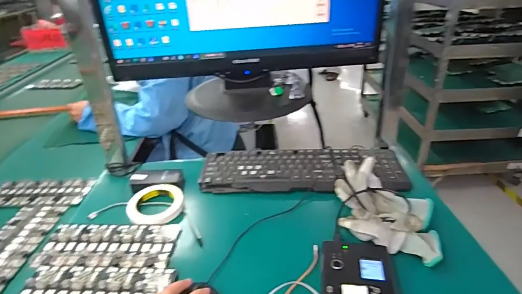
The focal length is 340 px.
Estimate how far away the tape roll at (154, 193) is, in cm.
66.4
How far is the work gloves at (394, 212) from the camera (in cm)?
59.7
